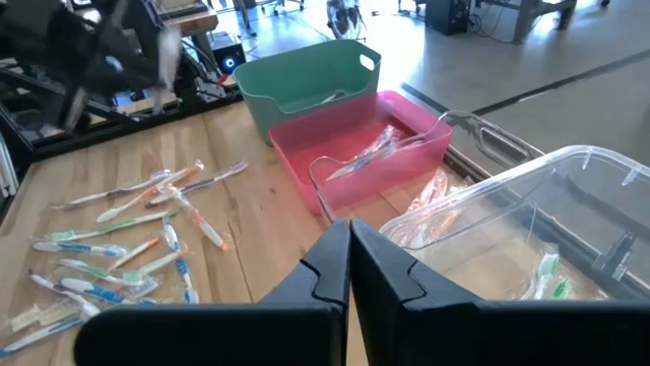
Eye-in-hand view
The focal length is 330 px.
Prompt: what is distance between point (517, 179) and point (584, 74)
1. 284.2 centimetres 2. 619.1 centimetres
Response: 1.

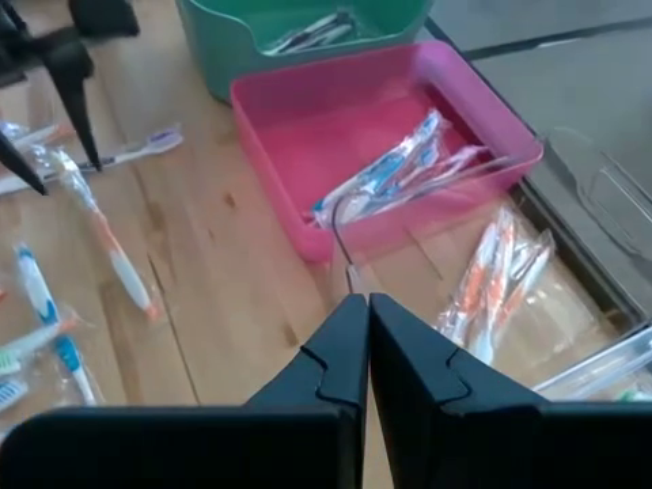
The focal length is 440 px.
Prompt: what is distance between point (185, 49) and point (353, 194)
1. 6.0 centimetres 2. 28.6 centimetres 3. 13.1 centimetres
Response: 2.

